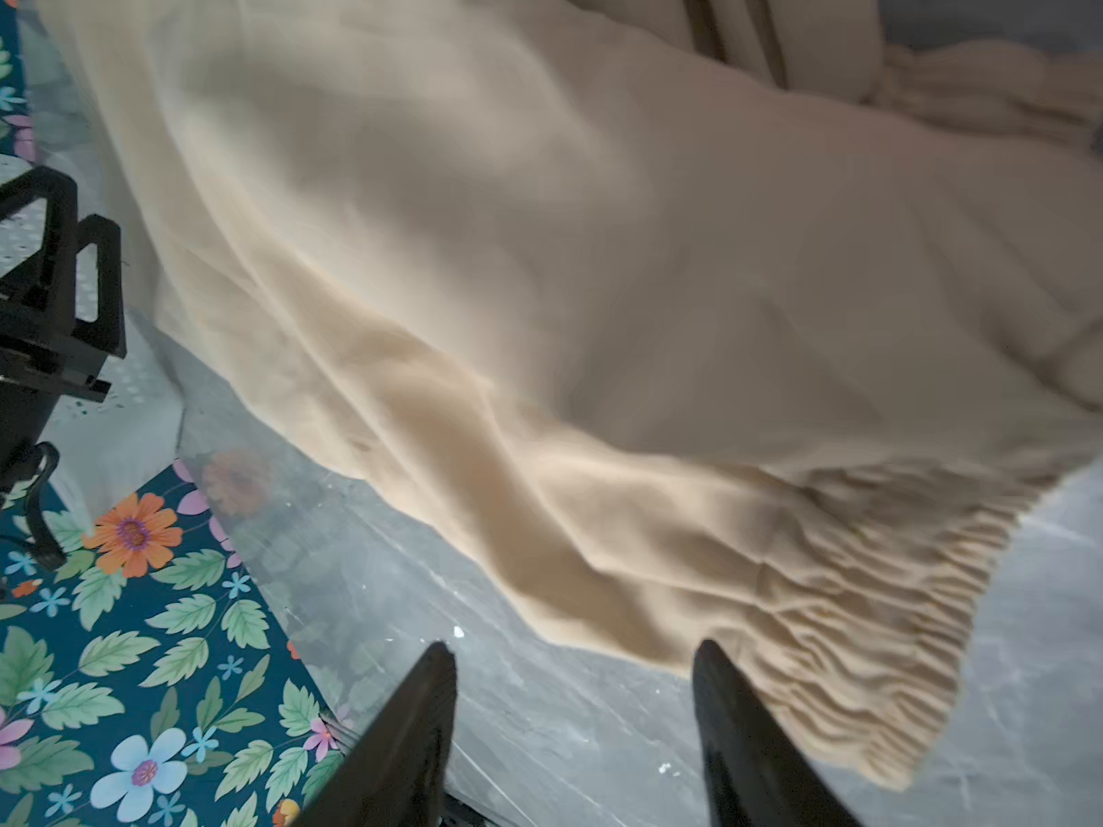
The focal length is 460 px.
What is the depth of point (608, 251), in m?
0.093
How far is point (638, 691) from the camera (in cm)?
21.6
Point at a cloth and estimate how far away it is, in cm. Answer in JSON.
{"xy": [499, 191], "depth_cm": 10.0}
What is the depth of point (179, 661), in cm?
61.7
